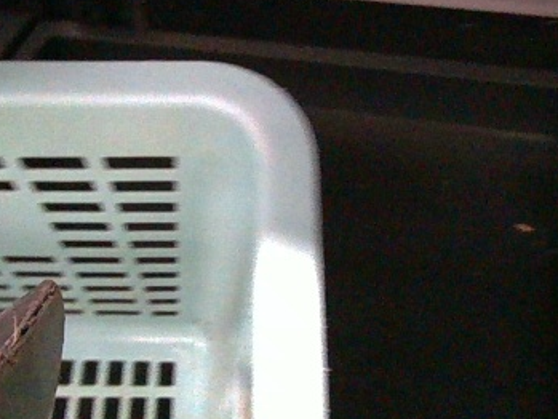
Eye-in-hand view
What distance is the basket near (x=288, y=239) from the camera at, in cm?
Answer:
18.2 centimeters.
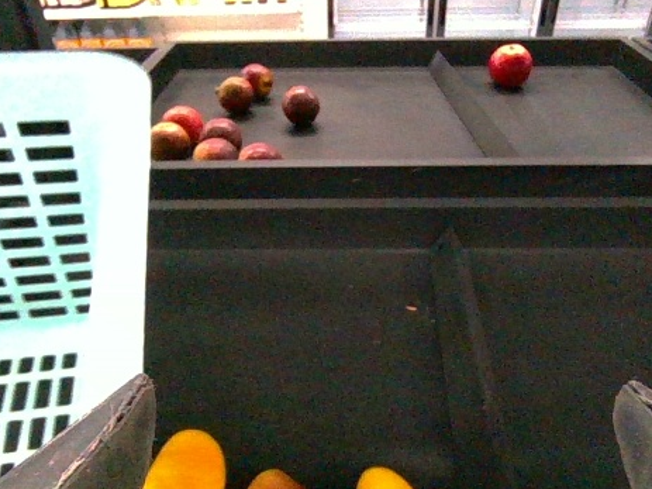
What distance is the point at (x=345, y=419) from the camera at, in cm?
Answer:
56.4 centimeters.
